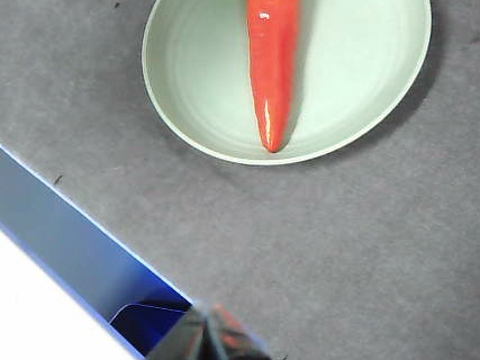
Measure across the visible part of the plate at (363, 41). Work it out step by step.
Physical size ≈ 19.3 cm
Edge pixels: (142, 58), (424, 58)
Size in the image = 424 - 142 = 282 px
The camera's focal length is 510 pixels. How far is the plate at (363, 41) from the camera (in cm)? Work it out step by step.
Distance = focal length * physical size / size in the image = 510 * 19.3 / 282 = 34.9 cm
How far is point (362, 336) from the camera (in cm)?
30.7
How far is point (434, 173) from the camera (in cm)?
32.2
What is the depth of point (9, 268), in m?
0.39
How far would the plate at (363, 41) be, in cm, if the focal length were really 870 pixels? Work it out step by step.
Distance = focal length * physical size / size in the image = 870 * 19.3 / 282 = 59.5 cm
